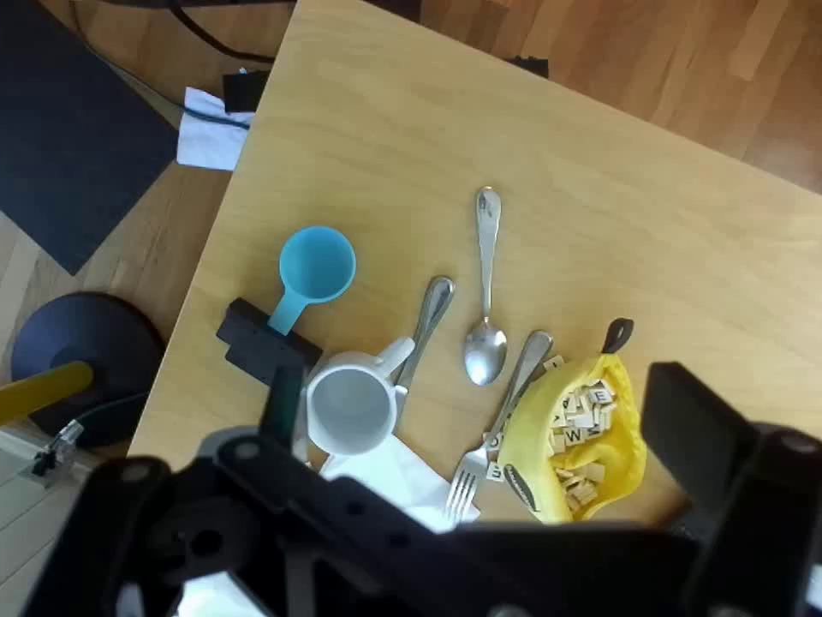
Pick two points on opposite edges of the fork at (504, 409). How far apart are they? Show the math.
Real size ≈ 21.1 cm
Opposite edges: (446, 517), (547, 332)
Apparent size = √((547 − 446)² + (517 − 332)²) = 211 px
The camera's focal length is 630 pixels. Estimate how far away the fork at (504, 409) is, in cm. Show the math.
Depth = focal length × real size ÷ apparent size = 630 × 21.1 ÷ 211 = 63.0 cm
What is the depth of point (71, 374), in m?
1.323
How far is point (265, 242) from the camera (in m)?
0.624
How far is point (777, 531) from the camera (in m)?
0.087
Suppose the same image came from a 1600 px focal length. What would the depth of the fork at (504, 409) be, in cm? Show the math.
Depth = focal length × real size ÷ apparent size = 1600 × 21.1 ÷ 211 = 160.0 cm
